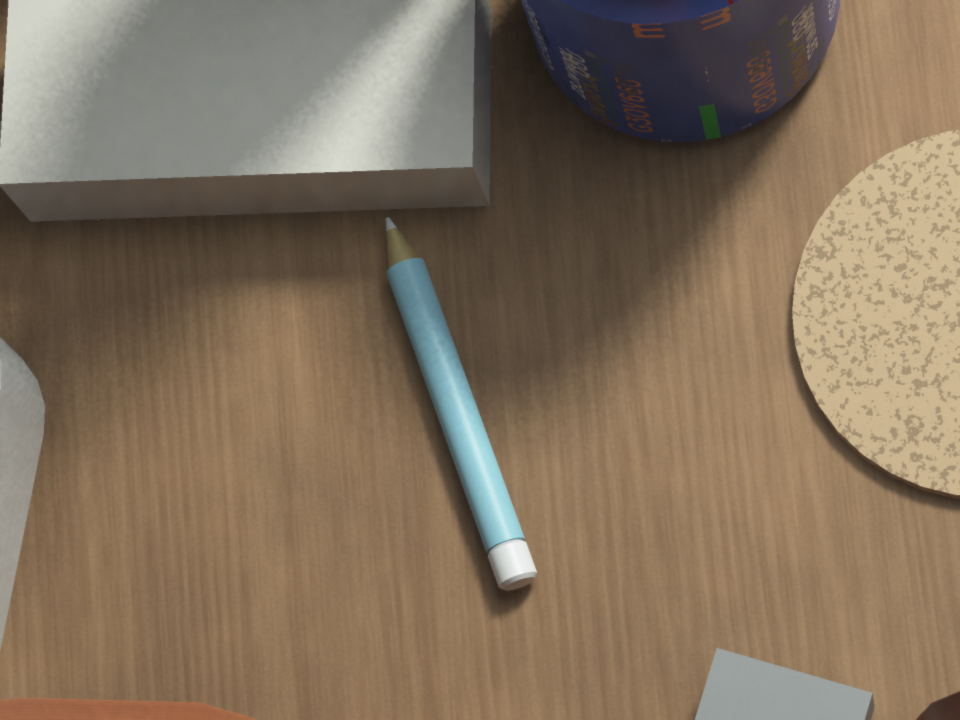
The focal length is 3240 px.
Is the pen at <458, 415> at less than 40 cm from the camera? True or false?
False

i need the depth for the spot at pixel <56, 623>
80.8 cm

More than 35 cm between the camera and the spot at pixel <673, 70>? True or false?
True

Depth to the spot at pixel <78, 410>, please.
82.3 cm

